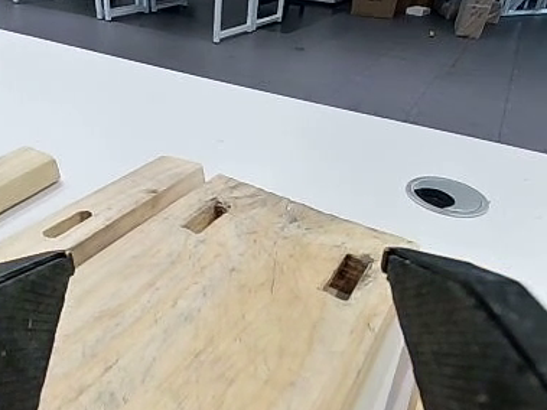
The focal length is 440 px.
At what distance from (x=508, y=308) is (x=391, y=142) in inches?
15.18

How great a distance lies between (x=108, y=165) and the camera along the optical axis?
0.357m

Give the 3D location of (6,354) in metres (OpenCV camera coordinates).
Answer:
(-0.044, 0.025, 0.068)

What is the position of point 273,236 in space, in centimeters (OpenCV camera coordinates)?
(0.0, 1.8, 24.9)

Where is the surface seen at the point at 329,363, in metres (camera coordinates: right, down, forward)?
(0.023, 0.065, 0.178)

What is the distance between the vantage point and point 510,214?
0.345 metres

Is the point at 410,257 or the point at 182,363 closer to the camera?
the point at 410,257

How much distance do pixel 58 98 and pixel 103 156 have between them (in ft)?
0.502

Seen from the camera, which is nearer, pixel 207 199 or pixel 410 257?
pixel 410 257

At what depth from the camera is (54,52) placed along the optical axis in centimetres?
60.7

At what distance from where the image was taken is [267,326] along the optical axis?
7.51 inches

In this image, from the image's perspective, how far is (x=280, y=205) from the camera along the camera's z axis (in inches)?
10.91

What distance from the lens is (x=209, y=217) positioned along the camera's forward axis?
0.269 meters

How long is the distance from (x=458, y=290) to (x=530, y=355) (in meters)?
0.016

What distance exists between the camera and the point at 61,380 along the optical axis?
0.155 meters

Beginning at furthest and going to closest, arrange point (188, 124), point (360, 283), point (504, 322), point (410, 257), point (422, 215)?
point (188, 124), point (422, 215), point (360, 283), point (410, 257), point (504, 322)

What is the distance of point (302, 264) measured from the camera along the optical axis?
230 millimetres

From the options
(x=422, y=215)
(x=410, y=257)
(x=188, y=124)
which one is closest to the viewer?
(x=410, y=257)

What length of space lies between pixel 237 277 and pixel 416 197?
19.3 cm

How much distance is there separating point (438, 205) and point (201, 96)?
291 millimetres

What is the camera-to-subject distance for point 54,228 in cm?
24.3

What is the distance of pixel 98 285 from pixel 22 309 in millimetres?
133
